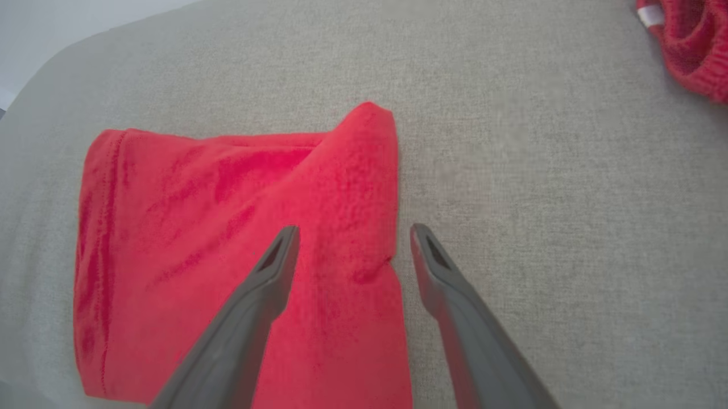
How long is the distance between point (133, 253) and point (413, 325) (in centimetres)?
19.9

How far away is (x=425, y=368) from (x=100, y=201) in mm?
244

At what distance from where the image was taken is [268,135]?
200mm

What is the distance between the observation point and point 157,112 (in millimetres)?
248

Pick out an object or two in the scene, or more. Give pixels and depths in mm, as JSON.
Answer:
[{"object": "garment", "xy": [227, 227], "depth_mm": 181}]

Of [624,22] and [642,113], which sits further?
[624,22]

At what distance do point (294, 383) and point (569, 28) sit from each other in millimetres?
287

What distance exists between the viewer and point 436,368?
0.139 meters

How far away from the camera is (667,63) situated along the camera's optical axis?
0.510ft

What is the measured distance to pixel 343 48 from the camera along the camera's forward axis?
22.2cm

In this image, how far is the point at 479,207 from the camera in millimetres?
155

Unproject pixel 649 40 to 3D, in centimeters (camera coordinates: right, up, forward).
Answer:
(18.5, 11.9, 16.7)

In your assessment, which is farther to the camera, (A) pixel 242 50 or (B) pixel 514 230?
(A) pixel 242 50

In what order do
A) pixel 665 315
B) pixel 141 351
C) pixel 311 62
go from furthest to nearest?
pixel 311 62, pixel 141 351, pixel 665 315

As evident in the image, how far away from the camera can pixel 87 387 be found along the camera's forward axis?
0.179 meters

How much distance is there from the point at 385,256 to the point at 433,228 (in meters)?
0.031

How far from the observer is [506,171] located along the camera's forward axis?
15.8cm

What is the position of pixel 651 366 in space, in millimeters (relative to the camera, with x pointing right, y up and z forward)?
(131, -64, 119)
